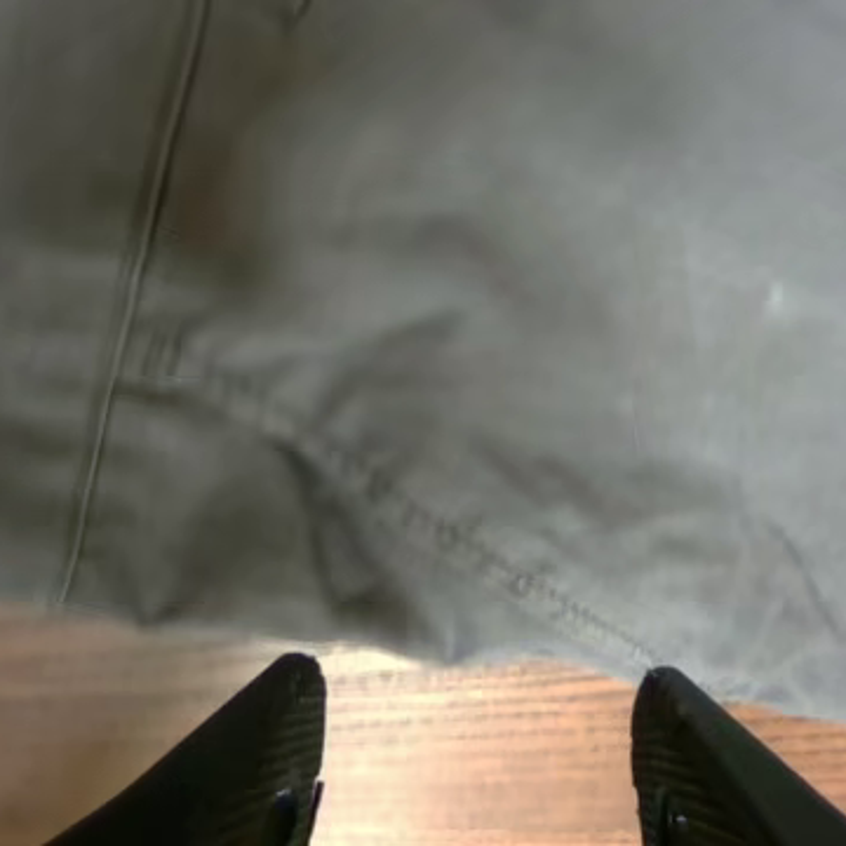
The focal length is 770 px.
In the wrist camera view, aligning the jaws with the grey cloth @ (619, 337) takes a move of 0.03 m right and 0.02 m up.
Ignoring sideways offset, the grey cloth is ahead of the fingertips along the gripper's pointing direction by 0.07 m.
